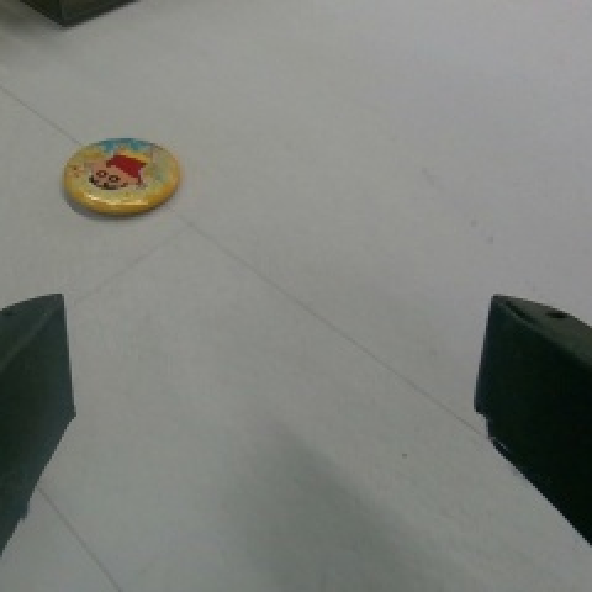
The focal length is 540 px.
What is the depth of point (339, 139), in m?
0.227
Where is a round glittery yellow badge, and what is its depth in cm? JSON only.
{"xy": [124, 171], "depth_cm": 20.2}
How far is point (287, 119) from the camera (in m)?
0.235
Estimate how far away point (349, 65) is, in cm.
26.2
